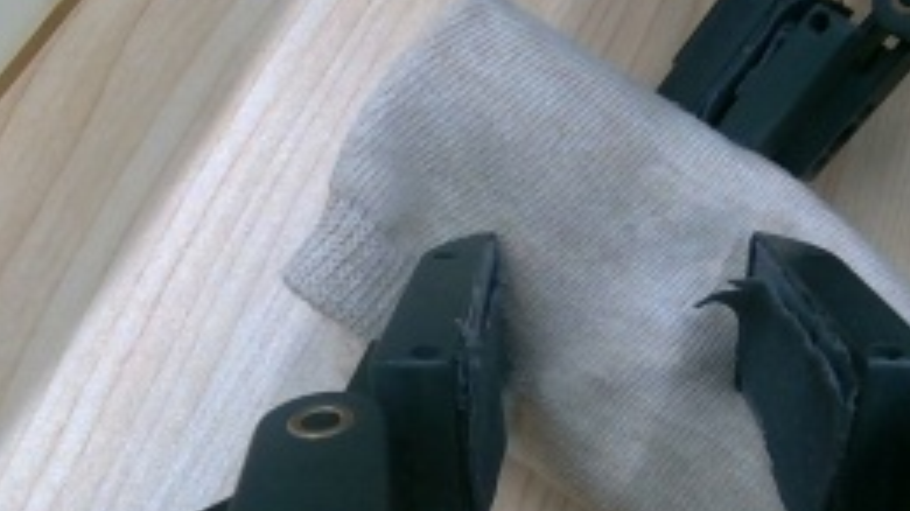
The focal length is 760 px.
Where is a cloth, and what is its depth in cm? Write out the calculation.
Location: (512, 145)
Endpoints: (523, 461), (728, 143)
Apparent span = sqrt((728 - 523)^2 + (461 - 143)^2) = 378 px
Actual span ≈ 5.2 cm
Depth = focal length * actual span / apparent span = 760 * 5.2 / 378 = 10.5 cm
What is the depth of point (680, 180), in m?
0.095
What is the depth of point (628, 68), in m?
0.153
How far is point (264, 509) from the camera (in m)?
0.061
